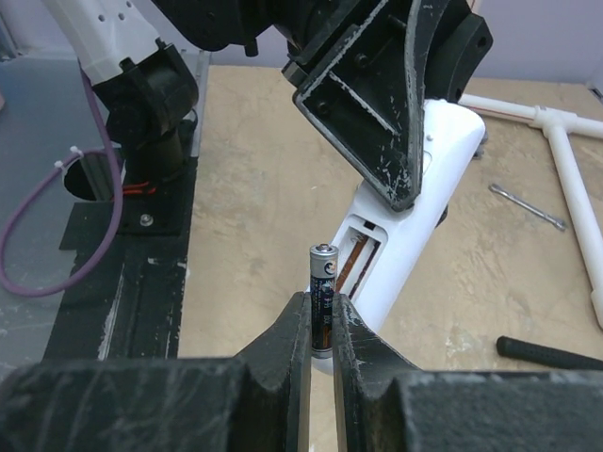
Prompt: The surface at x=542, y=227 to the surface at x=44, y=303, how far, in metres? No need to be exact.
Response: 0.55 m

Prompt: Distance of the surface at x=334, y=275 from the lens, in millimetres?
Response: 142 mm

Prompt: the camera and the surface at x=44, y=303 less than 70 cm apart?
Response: yes

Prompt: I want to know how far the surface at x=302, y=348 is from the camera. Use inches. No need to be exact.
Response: 4 in

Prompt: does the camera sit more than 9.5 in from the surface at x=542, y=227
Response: yes

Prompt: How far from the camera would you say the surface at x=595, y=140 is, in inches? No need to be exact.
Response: 25 in

